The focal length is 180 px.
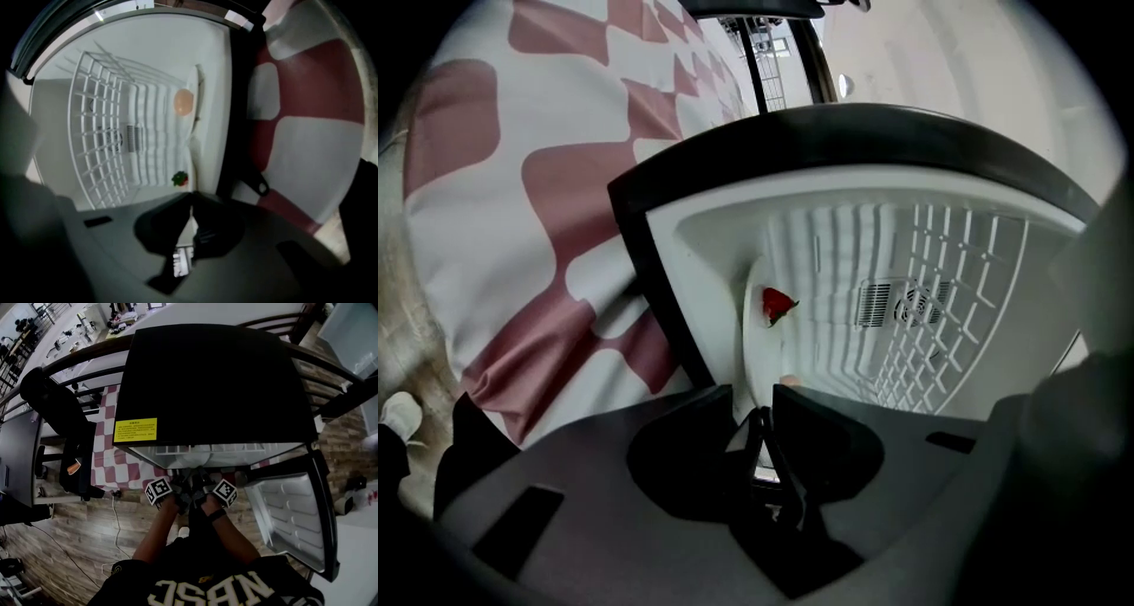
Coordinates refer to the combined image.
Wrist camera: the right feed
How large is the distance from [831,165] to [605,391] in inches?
5.78

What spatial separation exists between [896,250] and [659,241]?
0.297 meters

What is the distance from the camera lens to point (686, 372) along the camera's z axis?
15.4cm

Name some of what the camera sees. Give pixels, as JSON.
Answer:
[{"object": "wire shelf", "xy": [945, 296]}, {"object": "strawberry", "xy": [777, 306]}, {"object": "white plate", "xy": [752, 337]}]

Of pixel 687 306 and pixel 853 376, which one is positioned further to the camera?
pixel 853 376

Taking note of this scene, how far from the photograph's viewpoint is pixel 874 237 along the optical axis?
219mm

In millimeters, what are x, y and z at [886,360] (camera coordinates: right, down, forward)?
(235, 106, 271)

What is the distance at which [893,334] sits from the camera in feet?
0.808

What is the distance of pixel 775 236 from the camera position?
0.254 m

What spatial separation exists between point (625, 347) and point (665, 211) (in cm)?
8.5

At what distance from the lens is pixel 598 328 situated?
82 millimetres

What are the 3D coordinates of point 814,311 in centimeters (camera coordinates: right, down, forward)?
(10.3, 1.8, 30.4)

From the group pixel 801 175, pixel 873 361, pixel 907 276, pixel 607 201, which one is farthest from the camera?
pixel 873 361

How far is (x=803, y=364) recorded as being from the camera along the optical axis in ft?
1.217

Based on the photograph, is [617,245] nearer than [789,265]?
Yes

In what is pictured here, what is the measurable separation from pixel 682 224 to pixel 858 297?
28.7 cm

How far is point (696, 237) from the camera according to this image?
0.087 m

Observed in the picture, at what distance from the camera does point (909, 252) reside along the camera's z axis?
0.616ft
